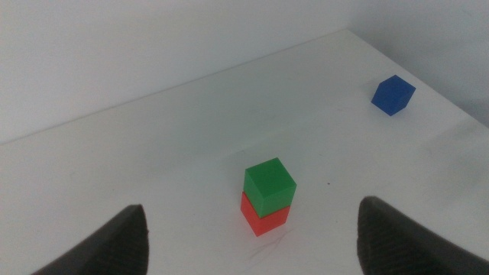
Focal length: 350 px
Relative to the end effector, the green cube @ (x=270, y=184) falls on the right.
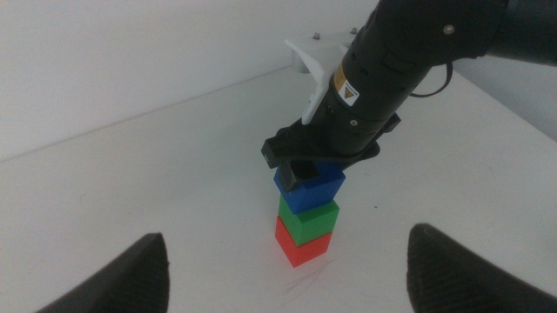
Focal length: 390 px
Relative to the end effector, the green cube @ (x=310, y=224) falls on the right.
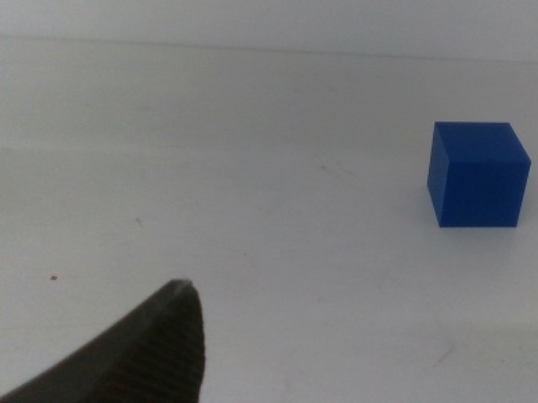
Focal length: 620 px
Relative to the end effector, the blue cube @ (x=479, y=159) falls on the right.
